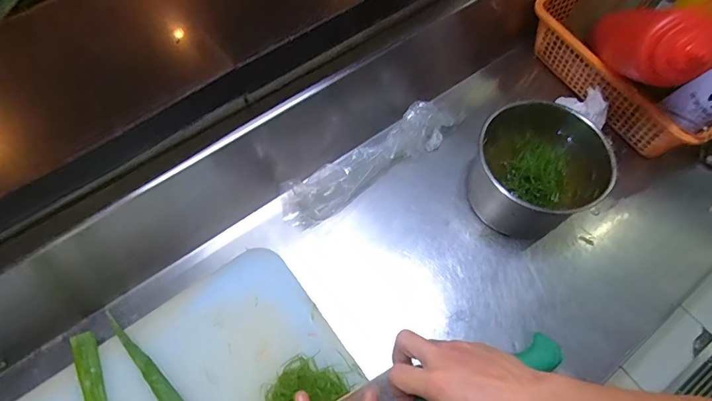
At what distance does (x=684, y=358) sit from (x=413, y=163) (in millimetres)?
1192

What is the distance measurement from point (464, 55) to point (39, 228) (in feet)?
2.65

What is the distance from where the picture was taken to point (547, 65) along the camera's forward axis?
66.5cm

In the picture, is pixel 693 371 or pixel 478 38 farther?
pixel 693 371

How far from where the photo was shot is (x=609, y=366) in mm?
476

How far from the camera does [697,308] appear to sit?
125.5cm

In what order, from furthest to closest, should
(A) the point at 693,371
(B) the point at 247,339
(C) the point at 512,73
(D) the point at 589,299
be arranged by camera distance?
(A) the point at 693,371 > (C) the point at 512,73 > (D) the point at 589,299 > (B) the point at 247,339

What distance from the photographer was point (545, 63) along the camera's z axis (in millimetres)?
666

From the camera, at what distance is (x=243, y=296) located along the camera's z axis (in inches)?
19.37

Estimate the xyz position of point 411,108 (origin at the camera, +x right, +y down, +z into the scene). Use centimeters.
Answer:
(7.8, -13.0, 59.4)

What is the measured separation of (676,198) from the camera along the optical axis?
623mm

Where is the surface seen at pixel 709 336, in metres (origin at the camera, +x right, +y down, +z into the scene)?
(1.051, 0.404, 1.249)

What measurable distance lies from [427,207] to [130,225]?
1.330 ft

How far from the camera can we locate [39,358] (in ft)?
1.59

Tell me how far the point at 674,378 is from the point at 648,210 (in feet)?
3.07

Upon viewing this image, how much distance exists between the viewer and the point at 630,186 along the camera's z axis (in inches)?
24.63

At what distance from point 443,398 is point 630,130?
477 millimetres

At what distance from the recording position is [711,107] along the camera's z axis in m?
0.52

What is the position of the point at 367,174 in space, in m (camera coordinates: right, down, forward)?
(0.016, -0.035, 0.569)

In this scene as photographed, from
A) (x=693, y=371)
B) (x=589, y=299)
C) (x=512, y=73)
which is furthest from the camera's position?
(x=693, y=371)

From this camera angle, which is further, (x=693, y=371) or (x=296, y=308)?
(x=693, y=371)

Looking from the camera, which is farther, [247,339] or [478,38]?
[478,38]

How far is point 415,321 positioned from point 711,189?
1.598ft
